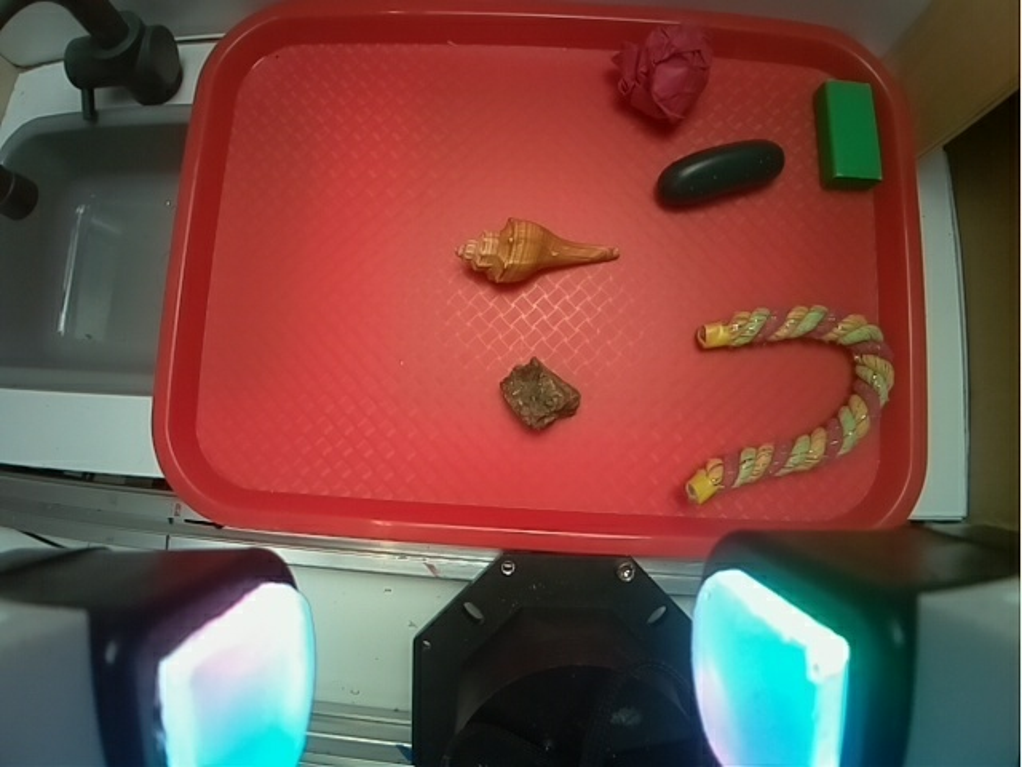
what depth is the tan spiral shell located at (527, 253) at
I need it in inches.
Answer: The depth is 10.4 in.
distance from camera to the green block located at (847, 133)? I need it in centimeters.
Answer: The camera is 27.8 cm from the green block located at (847, 133).
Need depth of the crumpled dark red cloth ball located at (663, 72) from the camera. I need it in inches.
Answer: The crumpled dark red cloth ball located at (663, 72) sits about 10.4 in away.
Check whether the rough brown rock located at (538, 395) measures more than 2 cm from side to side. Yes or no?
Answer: yes
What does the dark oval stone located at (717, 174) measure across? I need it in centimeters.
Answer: roughly 2.7 cm
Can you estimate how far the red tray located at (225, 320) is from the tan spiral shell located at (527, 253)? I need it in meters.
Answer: Around 0.173 m.
